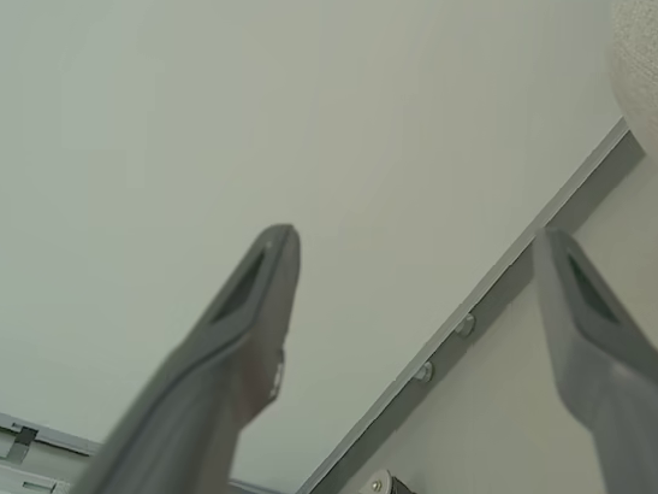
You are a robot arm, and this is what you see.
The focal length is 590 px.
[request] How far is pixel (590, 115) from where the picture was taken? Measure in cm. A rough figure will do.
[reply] The camera is 67 cm from pixel (590, 115).
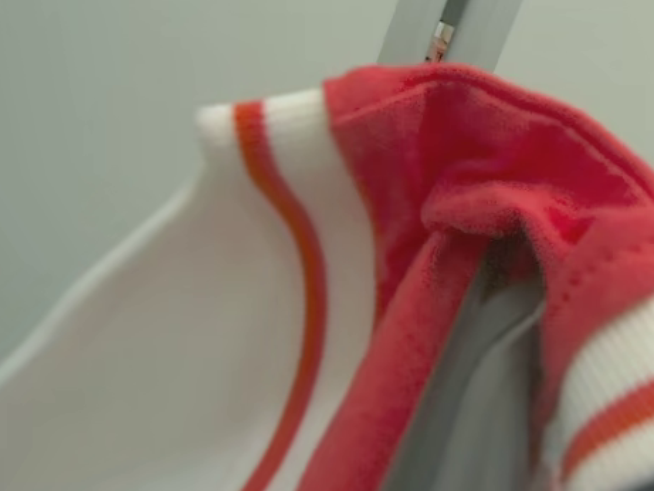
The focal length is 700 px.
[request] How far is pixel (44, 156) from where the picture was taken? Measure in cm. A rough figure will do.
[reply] The camera is 51 cm from pixel (44, 156).
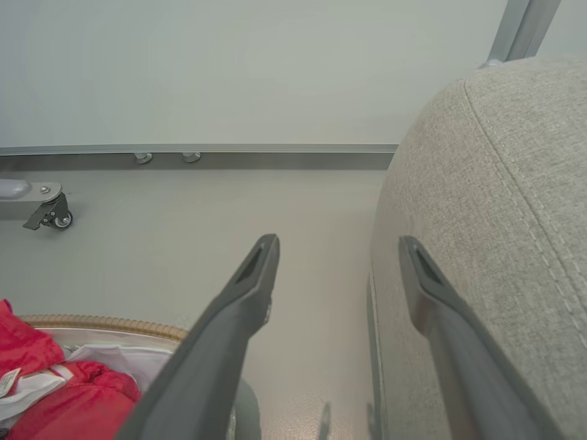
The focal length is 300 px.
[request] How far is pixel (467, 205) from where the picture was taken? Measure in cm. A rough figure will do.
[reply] The camera is 15 cm from pixel (467, 205).
